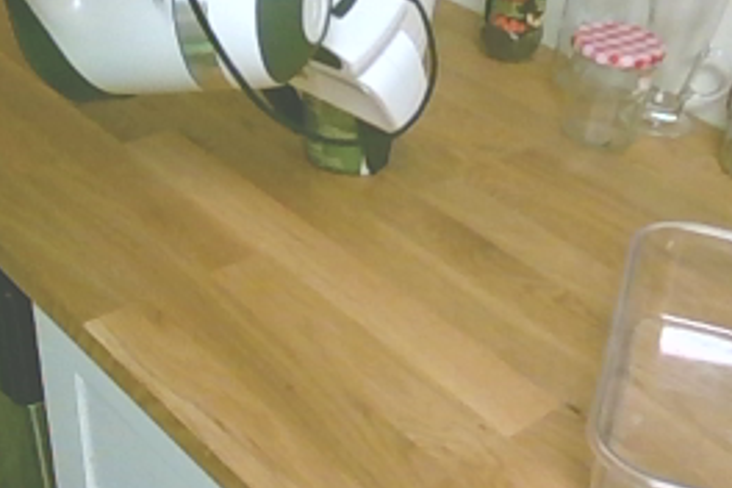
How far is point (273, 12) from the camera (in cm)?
60.6
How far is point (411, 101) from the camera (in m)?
0.770
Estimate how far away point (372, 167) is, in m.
0.889
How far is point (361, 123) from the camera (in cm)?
83.2
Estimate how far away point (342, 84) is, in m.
0.780
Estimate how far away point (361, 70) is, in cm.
72.2
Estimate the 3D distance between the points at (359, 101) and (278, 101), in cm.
12.9
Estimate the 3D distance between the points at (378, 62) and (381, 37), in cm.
2.1
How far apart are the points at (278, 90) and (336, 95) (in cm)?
9.5
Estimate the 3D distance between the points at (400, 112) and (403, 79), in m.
0.024
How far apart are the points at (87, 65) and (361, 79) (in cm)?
18.6
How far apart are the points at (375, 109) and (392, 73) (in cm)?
4.3
